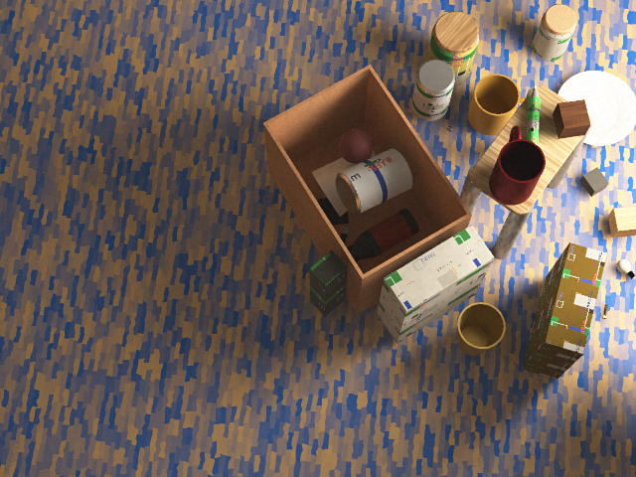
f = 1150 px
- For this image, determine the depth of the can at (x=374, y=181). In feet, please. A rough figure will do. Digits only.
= 6
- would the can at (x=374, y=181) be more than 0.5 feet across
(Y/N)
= N
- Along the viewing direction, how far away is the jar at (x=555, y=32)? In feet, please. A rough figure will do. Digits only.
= 7
